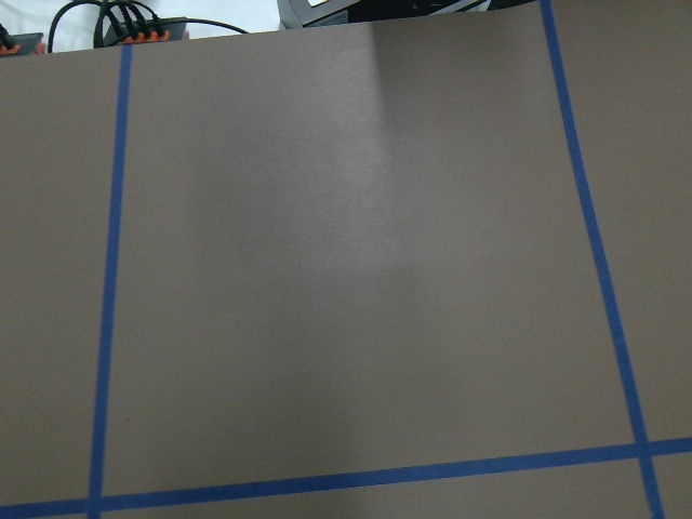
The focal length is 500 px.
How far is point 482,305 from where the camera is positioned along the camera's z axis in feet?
1.31

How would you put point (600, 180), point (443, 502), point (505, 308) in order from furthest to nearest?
point (600, 180)
point (505, 308)
point (443, 502)

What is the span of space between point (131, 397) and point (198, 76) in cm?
29.0

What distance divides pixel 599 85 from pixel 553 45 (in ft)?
0.19

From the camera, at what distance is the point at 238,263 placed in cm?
41.3

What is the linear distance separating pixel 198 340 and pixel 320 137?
20.2 centimetres

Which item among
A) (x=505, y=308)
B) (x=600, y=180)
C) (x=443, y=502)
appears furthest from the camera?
(x=600, y=180)

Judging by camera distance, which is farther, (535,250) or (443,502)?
(535,250)

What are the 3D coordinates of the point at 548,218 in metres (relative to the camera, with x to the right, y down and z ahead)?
(0.170, -0.033, 0.419)

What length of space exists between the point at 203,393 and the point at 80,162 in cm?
23.4

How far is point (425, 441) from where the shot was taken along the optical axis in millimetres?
371

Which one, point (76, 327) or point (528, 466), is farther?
point (76, 327)

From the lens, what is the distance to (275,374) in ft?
1.27

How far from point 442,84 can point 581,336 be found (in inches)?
9.83

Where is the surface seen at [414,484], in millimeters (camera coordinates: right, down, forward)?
(50, 166, 363)

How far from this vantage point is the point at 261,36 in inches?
18.76

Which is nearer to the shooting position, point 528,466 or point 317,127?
point 528,466

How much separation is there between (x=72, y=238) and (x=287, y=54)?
25.3cm

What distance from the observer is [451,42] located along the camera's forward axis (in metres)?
0.47

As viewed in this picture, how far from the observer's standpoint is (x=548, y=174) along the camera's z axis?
1.412ft

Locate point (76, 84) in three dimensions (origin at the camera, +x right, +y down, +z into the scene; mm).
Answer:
(-253, -162, 465)

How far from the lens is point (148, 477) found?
0.37 metres

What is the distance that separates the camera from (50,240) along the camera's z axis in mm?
422
